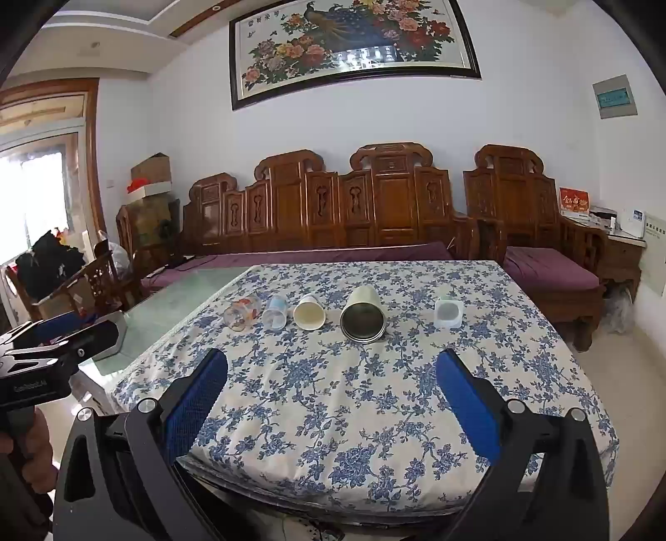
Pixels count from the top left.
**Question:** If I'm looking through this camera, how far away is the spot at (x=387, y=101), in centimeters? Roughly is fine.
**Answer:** 134 centimeters.

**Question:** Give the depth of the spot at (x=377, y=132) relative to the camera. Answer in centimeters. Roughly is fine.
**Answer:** 144 centimeters.

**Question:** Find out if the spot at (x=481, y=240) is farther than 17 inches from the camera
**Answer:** Yes.

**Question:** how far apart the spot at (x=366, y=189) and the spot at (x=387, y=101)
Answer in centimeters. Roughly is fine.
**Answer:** 64 centimeters.

